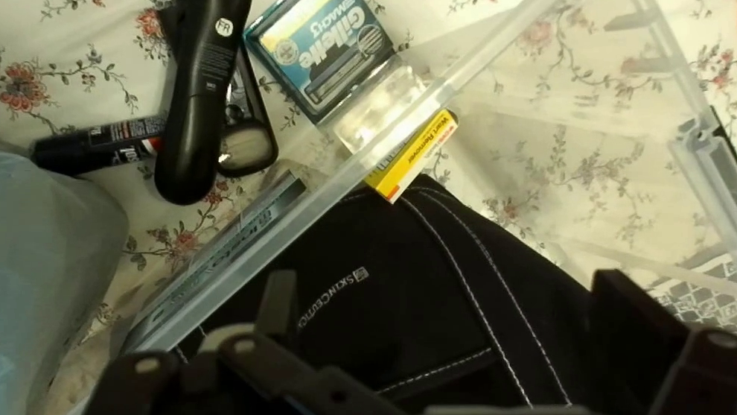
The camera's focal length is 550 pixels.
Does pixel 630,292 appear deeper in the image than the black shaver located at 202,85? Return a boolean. false
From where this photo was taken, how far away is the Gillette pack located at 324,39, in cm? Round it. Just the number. 46
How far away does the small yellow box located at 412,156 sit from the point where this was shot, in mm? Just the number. 468
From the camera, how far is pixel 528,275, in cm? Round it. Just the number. 41
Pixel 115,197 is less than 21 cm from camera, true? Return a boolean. false
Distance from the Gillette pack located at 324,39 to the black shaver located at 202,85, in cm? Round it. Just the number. 11
